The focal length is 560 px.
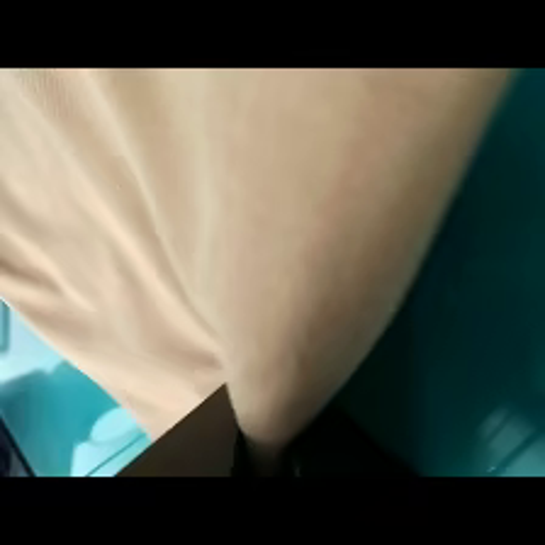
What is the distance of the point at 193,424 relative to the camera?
0.126m

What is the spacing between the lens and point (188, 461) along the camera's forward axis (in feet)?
0.356

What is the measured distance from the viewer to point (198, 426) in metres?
0.125
